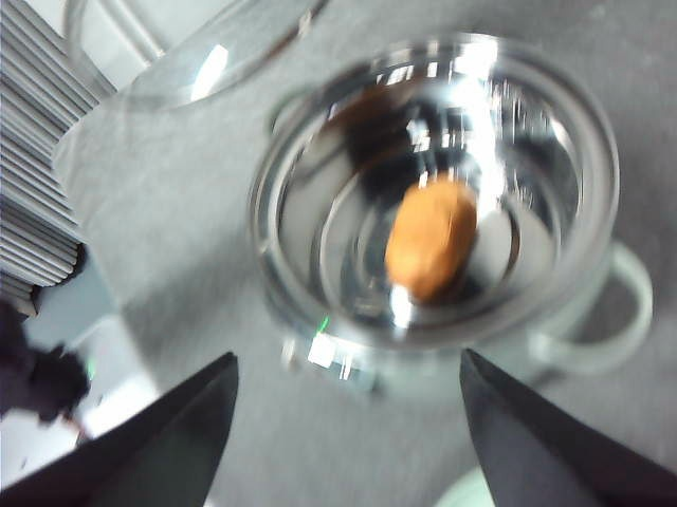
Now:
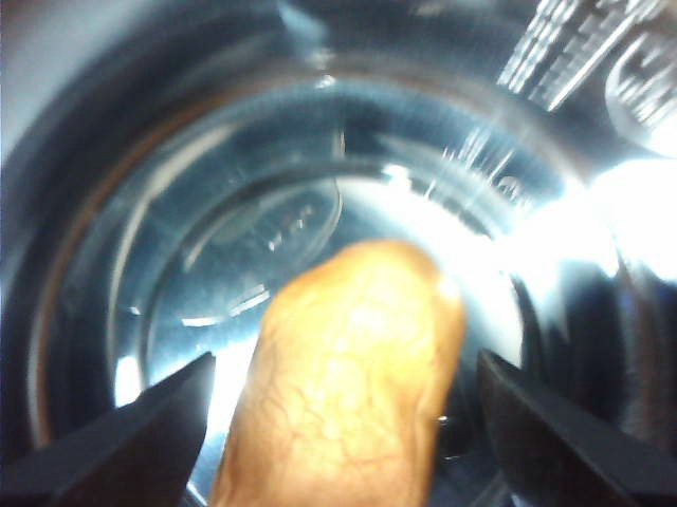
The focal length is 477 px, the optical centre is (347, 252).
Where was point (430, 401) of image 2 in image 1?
[455, 210]
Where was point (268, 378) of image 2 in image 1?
[408, 207]
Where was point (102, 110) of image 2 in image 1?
[354, 159]
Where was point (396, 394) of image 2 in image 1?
[444, 206]
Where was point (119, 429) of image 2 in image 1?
on the gripper
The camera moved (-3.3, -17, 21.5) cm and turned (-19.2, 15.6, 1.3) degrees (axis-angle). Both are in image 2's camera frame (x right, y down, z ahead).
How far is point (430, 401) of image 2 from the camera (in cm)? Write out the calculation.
In image 1: (455, 210)
Lens distortion: small
With the camera's turn undone = (455, 210) rotated by (19.2, -15.6, -1.3) degrees = (323, 38)
Parallax in y = 38 - 401 = -363 px
Pixels from centre = 38 - 252 = -214 px
Depth = (focal length * move down - pixels from centre * move ahead) / parallax = (477 * (-17) - (-214) * 21.5) / (-363) = (-8109 - (-4601)) / (-363) = -3508 / (-363) = 9.7 cm
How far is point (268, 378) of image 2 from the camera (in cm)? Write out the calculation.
In image 1: (408, 207)
Lens distortion: small
With the camera's turn undone = (408, 207) rotated by (19.2, -15.6, -1.3) degrees = (272, 32)
Parallax in y = 32 - 378 = -346 px
Pixels from centre = 32 - 252 = -220 px
Depth = (focal length * move down - pixels from centre * move ahead) / parallax = (477 * (-17) - (-220) * 21.5) / (-346) = (-8109 - (-4730)) / (-346) = -3379 / (-346) = 9.8 cm
